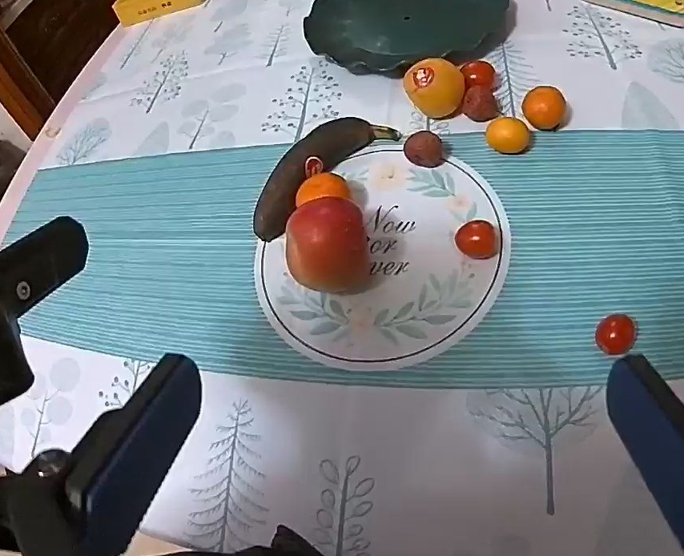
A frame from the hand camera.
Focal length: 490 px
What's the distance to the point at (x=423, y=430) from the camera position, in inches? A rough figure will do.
about 12 inches
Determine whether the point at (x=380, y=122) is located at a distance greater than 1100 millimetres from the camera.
no
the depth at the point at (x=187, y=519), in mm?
about 316 millimetres
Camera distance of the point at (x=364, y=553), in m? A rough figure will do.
about 0.28 metres
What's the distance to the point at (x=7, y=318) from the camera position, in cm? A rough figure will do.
about 9 centimetres
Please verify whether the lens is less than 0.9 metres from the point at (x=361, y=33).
yes
